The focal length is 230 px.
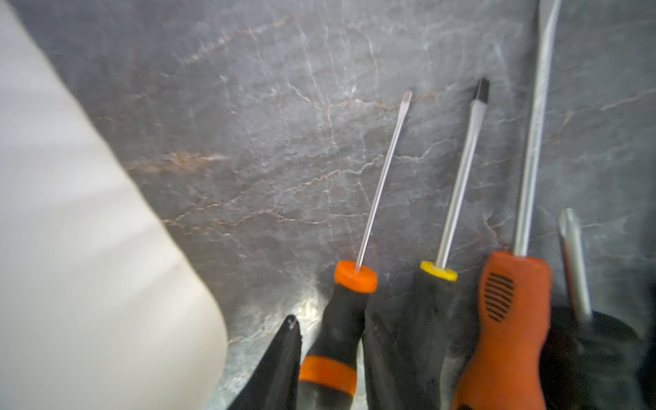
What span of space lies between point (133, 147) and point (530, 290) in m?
0.19

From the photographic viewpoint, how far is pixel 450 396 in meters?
0.11

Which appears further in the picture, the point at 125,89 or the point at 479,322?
the point at 125,89

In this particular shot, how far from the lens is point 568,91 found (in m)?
0.09

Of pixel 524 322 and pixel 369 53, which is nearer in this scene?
pixel 524 322

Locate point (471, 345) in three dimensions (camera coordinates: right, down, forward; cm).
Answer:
(6.4, 6.1, 10.4)

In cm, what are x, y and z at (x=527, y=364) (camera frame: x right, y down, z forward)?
(7.0, 5.4, 8.1)

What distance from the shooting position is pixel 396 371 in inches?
2.52

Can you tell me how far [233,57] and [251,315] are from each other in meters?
0.12

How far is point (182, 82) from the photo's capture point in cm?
11.8

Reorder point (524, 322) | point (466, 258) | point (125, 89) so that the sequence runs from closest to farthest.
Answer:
point (524, 322) < point (466, 258) < point (125, 89)

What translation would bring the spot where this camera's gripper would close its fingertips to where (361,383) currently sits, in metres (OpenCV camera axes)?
(0.015, 0.033, 0.017)

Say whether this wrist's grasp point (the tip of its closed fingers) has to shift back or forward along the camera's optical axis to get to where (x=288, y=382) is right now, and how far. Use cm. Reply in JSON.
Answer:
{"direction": "back", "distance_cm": 2.9}

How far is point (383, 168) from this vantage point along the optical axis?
0.10 meters

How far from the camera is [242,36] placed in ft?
0.36

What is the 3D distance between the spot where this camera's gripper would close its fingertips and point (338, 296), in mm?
13

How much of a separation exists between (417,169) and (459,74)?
40 mm

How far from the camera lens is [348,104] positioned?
105 mm

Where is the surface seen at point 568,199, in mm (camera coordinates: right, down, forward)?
(97, 0, 93)

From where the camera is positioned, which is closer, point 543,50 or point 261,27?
point 543,50

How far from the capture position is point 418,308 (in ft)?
0.30

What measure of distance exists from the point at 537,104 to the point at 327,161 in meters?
0.09

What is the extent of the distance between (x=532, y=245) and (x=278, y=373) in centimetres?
10.8

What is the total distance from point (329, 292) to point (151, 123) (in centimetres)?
12.5

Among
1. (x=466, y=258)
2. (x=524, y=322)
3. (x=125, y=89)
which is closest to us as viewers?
(x=524, y=322)

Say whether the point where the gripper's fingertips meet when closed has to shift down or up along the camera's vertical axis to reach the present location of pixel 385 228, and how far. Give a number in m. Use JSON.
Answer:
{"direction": "up", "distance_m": 0.039}

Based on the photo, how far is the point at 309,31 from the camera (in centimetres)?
10.5
